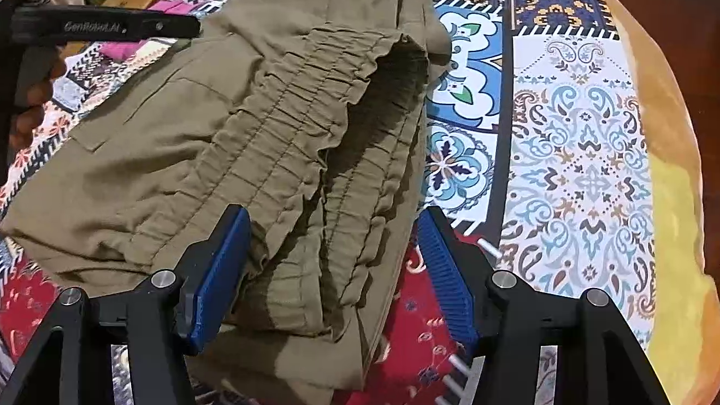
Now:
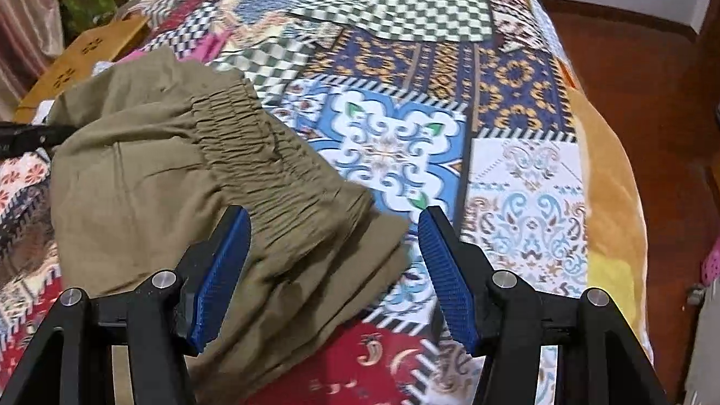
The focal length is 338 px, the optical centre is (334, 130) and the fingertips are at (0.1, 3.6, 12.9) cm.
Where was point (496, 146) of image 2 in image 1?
[538, 42]
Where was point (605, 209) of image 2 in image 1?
[657, 109]
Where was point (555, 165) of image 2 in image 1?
[601, 59]
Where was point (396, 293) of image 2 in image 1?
[444, 187]
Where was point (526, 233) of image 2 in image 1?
[580, 124]
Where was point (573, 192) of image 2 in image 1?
[623, 86]
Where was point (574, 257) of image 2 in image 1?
[634, 151]
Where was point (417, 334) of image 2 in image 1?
[473, 233]
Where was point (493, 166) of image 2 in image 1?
[536, 60]
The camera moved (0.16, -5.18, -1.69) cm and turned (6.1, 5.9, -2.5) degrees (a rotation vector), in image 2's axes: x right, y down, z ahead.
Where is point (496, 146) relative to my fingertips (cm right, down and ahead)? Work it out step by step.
Match in image 1: (538, 42)
Lens distortion: too large to triangulate
Estimated depth ≈ 26.3 cm
Right of the camera ≈ 13.8 cm
Down from the camera ≈ 1.4 cm
From the fingertips = (right, down, depth) - fingertips = (13.8, 1.4, 26.3) - (0.1, 3.6, 12.9) = (13.7, -2.2, 13.4) cm
Between the fingers? no
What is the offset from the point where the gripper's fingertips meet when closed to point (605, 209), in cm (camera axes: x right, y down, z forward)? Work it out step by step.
Match in image 1: (657, 109)
Lens distortion: too large to triangulate
Estimated depth ≈ 20.7 cm
Right of the camera ≈ 22.5 cm
Down from the camera ≈ 6.5 cm
From the fingertips = (right, down, depth) - fingertips = (22.5, 6.5, 20.7) - (0.1, 3.6, 12.9) = (22.4, 2.9, 7.8) cm
Between the fingers? no
